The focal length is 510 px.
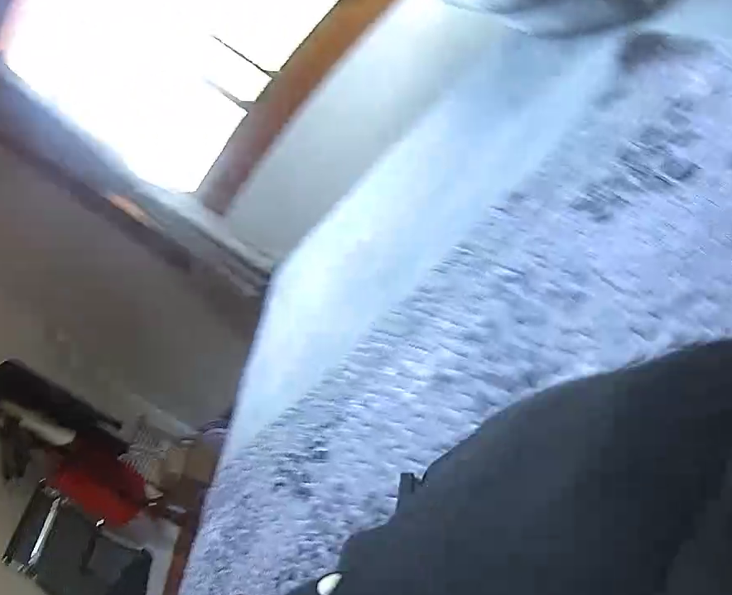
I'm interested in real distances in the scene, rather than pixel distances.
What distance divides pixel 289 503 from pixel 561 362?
0.467 m

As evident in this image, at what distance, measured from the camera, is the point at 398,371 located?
664mm

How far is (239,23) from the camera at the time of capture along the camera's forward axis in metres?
2.025

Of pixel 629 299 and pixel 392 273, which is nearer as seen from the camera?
pixel 629 299

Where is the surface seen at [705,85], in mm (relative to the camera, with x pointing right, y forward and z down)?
(352, 425, -246)

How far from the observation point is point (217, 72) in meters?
2.158

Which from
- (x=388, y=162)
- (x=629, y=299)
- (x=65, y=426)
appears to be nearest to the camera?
(x=629, y=299)

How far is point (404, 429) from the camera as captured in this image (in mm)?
547

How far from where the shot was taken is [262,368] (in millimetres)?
1327

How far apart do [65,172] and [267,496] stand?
88.06 inches

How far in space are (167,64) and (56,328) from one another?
1608 mm

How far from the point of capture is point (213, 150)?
2342 millimetres

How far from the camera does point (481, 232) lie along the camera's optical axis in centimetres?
72.3

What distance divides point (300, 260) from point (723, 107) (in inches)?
55.80

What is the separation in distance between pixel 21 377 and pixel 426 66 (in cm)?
218.7

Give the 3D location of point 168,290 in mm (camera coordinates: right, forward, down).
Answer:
(-1053, 2569, -59)

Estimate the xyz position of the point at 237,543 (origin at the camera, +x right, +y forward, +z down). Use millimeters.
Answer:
(-225, 753, 396)

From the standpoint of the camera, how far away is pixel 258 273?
2288 mm

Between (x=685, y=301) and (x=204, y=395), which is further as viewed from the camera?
(x=204, y=395)

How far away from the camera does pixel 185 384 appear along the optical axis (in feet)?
9.409

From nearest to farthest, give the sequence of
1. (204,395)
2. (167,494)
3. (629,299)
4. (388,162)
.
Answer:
(629,299) < (388,162) < (167,494) < (204,395)

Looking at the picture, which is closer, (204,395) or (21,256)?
(21,256)

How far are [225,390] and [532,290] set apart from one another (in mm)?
2652
